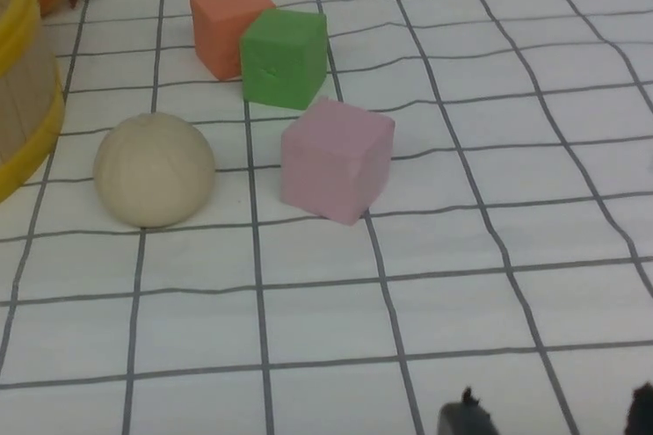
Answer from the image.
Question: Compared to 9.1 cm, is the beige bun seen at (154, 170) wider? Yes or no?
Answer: no

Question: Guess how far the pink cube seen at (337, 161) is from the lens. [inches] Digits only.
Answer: 12.0

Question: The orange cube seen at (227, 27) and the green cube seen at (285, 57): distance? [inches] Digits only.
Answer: 1.6

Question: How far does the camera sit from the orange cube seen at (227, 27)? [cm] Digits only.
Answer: 39.5

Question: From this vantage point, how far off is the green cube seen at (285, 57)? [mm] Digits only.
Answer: 373

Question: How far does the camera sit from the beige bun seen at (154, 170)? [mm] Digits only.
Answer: 321

